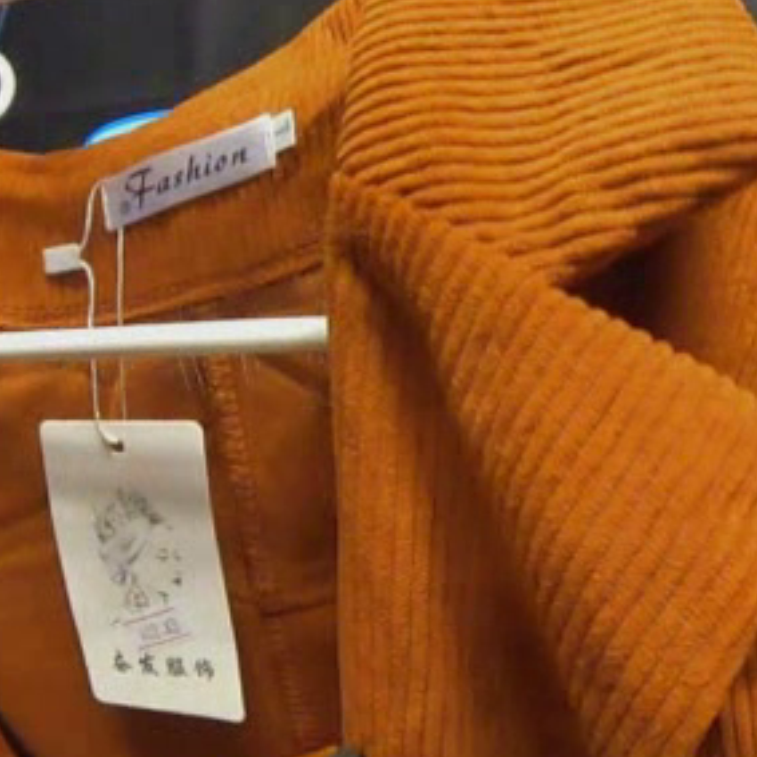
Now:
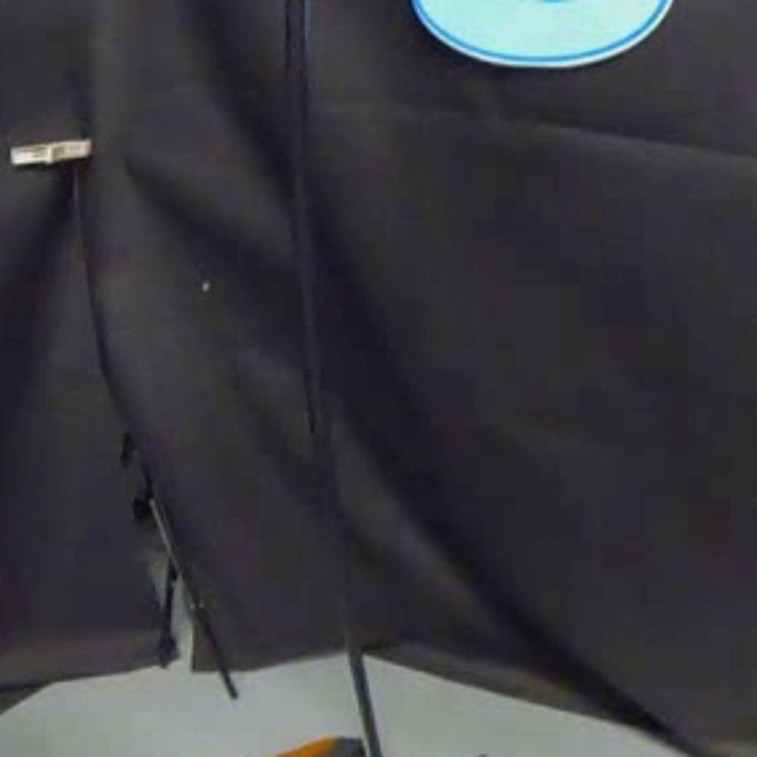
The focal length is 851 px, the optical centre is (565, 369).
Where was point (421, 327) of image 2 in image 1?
hidden
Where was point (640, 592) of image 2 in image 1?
out of view
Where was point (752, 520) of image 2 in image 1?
out of view
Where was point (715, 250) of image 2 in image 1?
hidden
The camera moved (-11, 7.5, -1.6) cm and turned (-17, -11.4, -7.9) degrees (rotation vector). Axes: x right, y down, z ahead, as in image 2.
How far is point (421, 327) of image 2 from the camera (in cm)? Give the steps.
In image 1: hidden, so can't triangulate
Estimated depth ~ 90.9 cm
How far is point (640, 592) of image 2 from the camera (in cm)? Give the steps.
In image 1: out of view, so can't triangulate
Estimated depth ~ 93.8 cm
